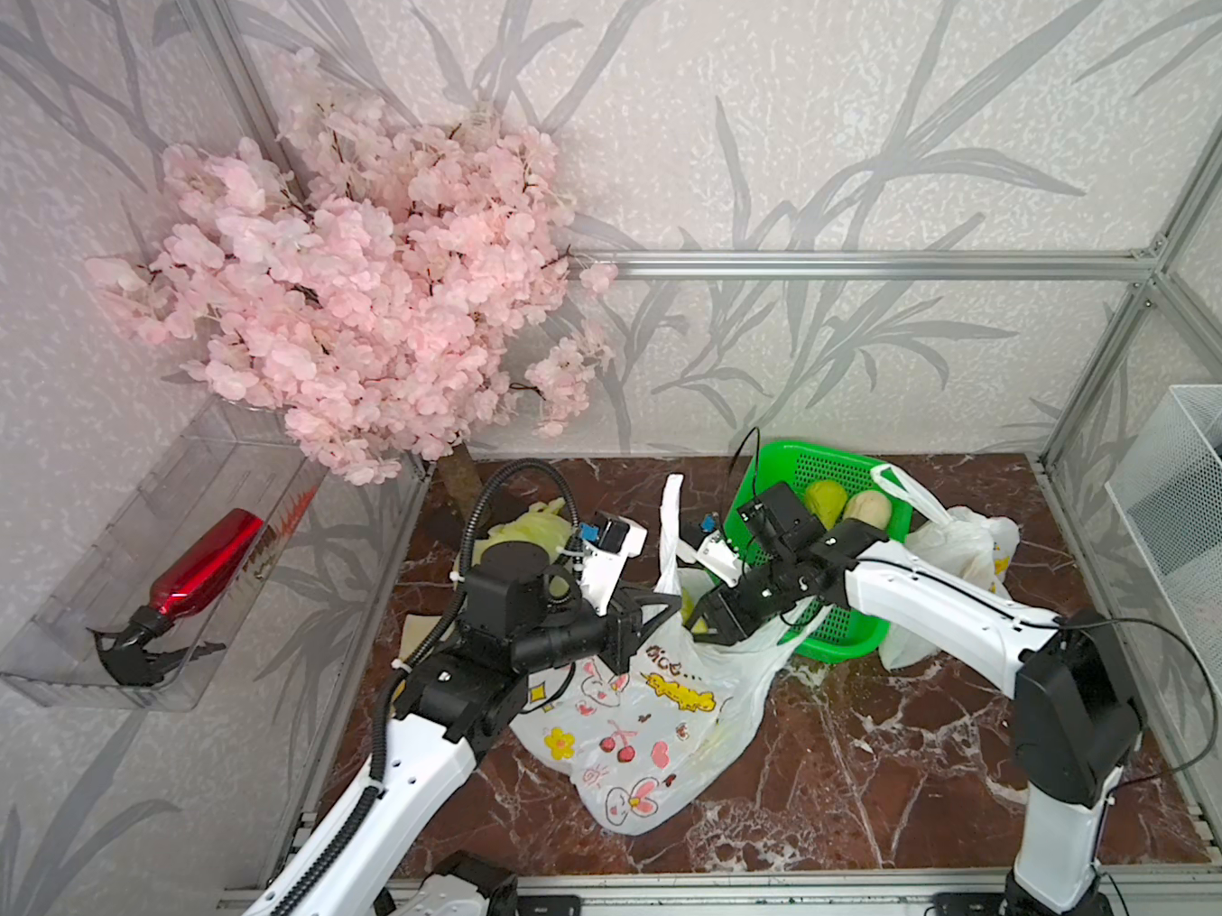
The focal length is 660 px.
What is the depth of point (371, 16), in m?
0.751
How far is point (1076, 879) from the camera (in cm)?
61.1
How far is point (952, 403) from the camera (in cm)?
119.7
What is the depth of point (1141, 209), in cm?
92.4
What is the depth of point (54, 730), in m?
0.586
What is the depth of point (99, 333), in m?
0.627
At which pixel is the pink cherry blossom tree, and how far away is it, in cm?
(377, 282), 64.6 cm
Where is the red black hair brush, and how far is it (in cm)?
(241, 542), 66.5 cm
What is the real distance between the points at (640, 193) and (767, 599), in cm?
58.3
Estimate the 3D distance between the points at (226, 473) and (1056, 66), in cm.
110.3
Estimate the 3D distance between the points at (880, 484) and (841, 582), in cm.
32.6
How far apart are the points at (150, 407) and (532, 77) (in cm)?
56.5
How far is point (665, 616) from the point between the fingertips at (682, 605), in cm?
2.4
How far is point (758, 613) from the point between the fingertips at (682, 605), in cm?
9.9
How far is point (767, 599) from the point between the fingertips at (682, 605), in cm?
10.0
